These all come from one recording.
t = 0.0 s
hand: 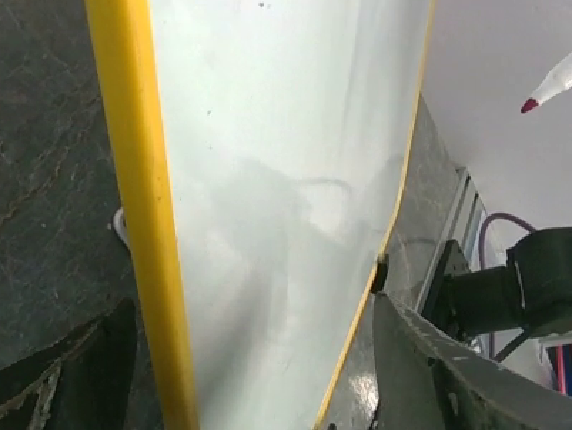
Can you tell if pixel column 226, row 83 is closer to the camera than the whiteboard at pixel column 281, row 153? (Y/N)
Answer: Y
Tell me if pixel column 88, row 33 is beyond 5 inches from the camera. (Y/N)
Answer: Y
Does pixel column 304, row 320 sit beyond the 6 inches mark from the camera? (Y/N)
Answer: Y
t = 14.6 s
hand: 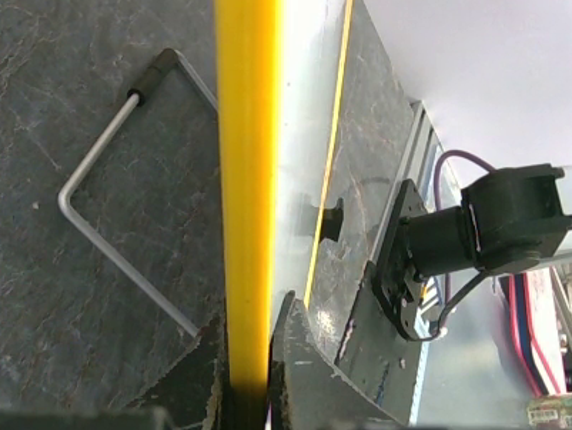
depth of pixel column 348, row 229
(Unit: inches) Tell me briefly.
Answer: Somewhere near 19.2 inches.
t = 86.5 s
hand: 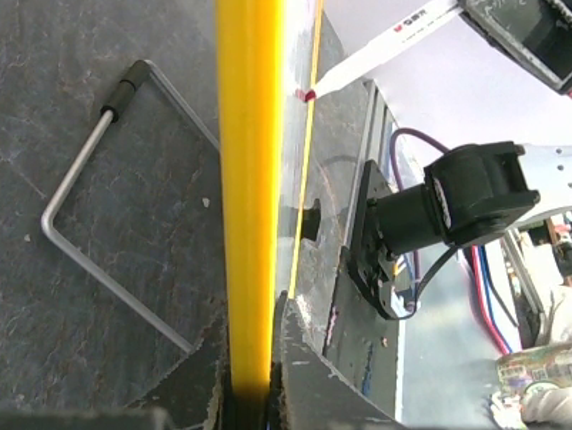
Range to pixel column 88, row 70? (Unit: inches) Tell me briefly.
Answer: 11.5 inches from the camera.
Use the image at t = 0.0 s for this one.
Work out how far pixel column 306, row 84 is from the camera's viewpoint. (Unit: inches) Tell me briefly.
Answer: Around 5.8 inches.
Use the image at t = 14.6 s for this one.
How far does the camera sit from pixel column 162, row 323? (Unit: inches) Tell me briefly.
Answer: Depth: 10.6 inches.
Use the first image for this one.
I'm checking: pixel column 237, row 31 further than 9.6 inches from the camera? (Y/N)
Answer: N
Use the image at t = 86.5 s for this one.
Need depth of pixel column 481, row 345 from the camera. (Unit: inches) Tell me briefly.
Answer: 33.8 inches from the camera.
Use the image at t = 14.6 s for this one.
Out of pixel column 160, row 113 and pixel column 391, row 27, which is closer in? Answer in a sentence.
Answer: That's pixel column 160, row 113.
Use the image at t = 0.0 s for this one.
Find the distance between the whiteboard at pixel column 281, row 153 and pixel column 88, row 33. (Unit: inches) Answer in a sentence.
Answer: I get 7.5 inches.
